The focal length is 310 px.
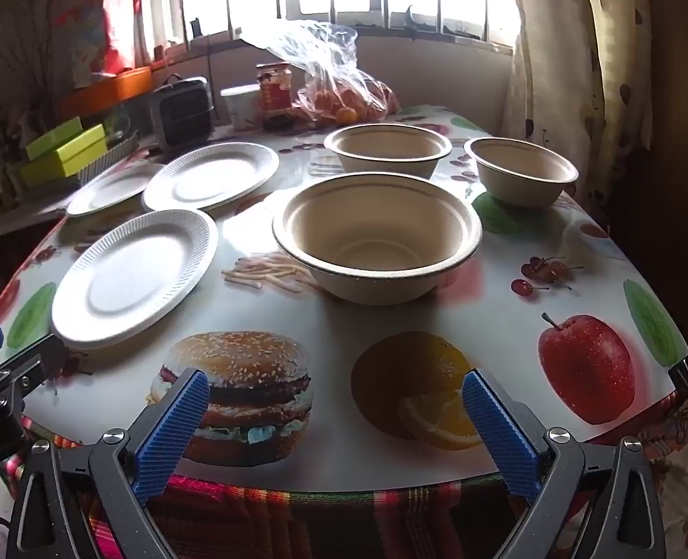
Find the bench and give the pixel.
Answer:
[335,342]

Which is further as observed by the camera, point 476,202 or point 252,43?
point 252,43

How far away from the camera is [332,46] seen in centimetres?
50.4

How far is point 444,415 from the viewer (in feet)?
0.440

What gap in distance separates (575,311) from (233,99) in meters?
0.635

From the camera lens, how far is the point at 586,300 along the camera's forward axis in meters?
0.183

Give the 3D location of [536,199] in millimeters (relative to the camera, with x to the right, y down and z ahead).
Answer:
(189, -78, 249)

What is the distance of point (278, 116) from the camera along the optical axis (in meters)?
0.505

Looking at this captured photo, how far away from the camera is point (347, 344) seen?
6.65 inches

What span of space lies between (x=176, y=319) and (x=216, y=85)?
80.0cm

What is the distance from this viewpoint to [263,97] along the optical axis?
480 mm

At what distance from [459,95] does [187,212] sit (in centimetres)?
76.6

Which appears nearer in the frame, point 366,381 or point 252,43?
point 366,381

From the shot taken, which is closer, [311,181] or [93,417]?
[93,417]

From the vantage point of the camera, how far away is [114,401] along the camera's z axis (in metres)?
0.133

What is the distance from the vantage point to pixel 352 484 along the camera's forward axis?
11.1 centimetres

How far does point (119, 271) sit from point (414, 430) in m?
0.267

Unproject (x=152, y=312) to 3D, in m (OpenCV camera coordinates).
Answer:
(-0.125, 0.021, 0.171)
